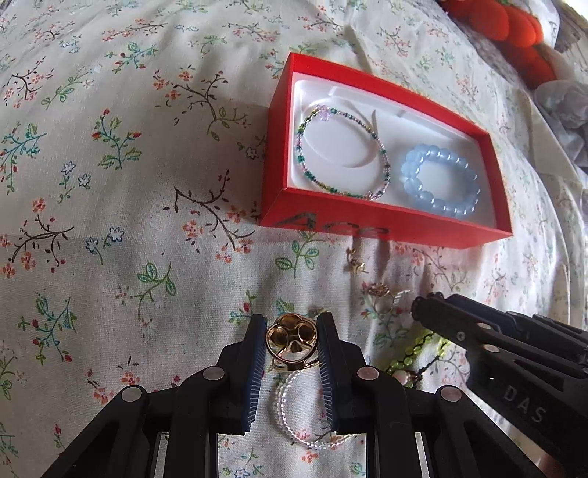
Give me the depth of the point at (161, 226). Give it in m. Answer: The camera is 0.129m from the point at (161, 226).
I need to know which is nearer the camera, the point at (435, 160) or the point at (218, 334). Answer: Looks like the point at (218, 334).
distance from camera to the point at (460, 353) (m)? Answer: Approximately 0.176m.
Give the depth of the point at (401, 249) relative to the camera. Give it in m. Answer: That's 0.179m.
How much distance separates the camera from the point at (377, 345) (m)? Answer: I'd say 0.158m.
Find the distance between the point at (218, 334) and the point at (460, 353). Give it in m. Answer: It comes to 0.187m.
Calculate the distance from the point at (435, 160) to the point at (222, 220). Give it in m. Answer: roughly 0.142m
